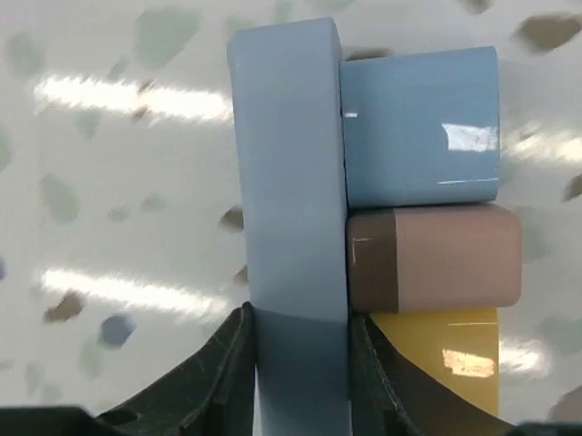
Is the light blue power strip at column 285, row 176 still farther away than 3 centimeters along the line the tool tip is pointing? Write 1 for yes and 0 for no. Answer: 0
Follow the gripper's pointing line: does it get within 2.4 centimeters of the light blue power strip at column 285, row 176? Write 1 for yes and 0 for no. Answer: 0
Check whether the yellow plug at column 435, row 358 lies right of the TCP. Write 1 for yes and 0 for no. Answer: 1
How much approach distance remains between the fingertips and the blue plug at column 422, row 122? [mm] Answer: 32 millimeters.
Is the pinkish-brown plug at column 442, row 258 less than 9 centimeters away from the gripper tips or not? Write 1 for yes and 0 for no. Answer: 1
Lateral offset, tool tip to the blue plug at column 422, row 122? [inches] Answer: 1.2 inches to the right.
